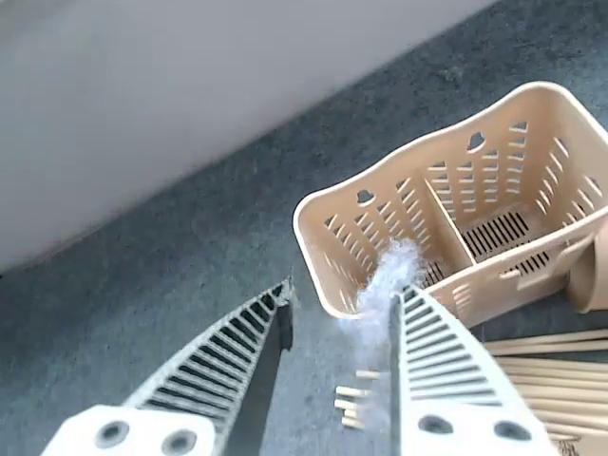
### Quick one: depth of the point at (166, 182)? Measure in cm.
49.9

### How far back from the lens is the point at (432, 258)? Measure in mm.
351

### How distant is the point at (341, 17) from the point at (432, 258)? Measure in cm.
23.1

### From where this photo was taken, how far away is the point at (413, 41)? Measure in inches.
17.3

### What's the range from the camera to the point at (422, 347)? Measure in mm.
97

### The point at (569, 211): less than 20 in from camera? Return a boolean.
True

